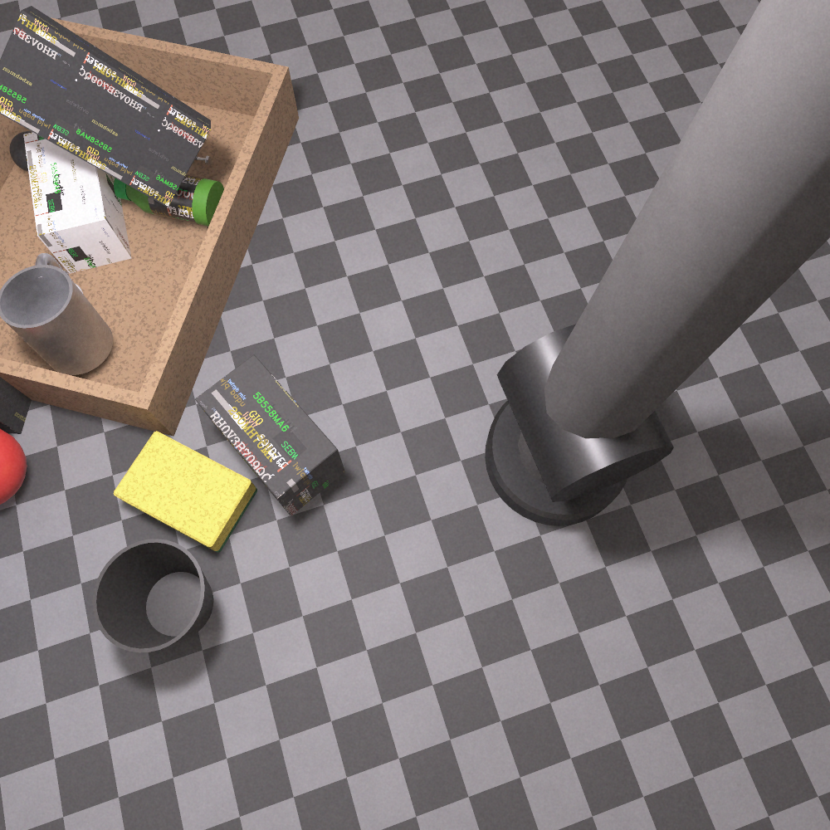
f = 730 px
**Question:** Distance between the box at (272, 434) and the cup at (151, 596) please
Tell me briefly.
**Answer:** Straight line: 18.6 cm.

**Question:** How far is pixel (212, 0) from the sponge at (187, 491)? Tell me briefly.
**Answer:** Estimated: 63.5 cm.

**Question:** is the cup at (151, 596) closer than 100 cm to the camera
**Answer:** Yes

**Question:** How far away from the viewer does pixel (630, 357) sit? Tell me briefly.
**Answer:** 41.9 cm, roughly.

